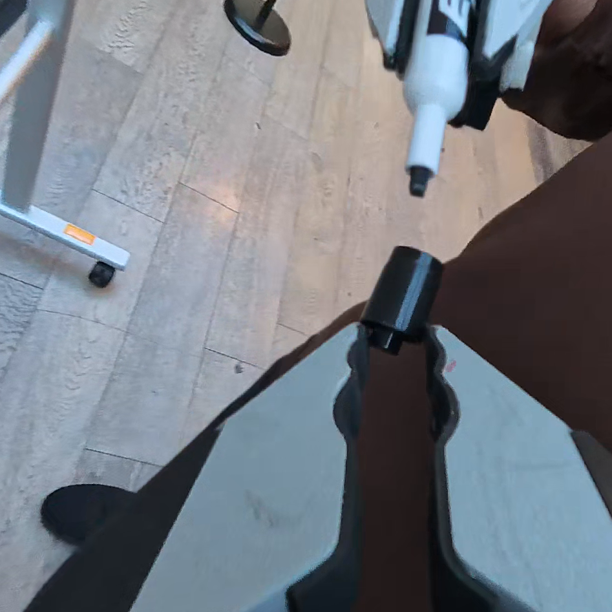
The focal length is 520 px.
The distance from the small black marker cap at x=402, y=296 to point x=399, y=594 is 12.5 centimetres.
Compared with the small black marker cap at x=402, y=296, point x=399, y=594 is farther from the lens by 4.8 centimetres.
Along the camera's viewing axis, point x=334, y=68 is 221.4 centimetres out.
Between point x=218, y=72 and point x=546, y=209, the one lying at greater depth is point x=218, y=72.
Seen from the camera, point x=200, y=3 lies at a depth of 194.7 centimetres.
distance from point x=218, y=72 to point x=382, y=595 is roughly 184.1 centimetres
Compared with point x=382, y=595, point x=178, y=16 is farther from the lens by 166.2 centimetres.
